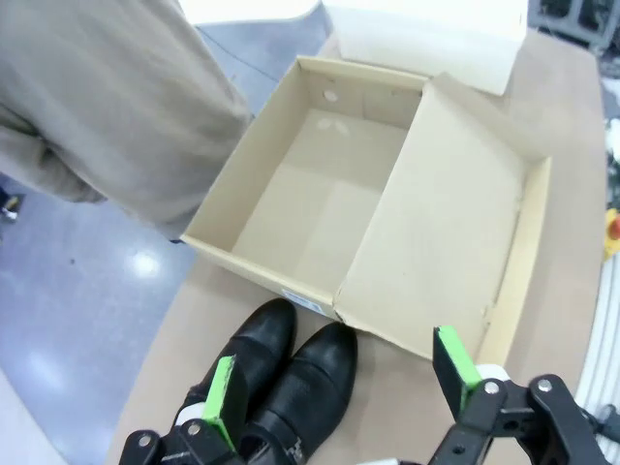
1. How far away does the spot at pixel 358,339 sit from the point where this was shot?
around 44.4 cm
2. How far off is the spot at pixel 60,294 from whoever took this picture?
around 179.1 cm
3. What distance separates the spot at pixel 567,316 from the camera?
around 38.8 cm
